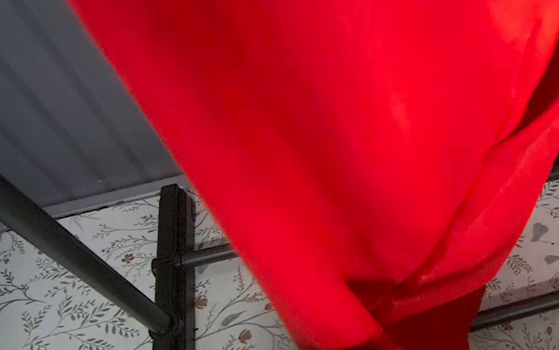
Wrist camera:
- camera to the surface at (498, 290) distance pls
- ~44.3 cm
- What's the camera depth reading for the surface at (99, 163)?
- ~67.2 cm
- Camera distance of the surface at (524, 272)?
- ~44.6 cm
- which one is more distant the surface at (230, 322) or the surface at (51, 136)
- the surface at (51, 136)
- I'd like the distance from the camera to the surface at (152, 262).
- ~54.2 cm
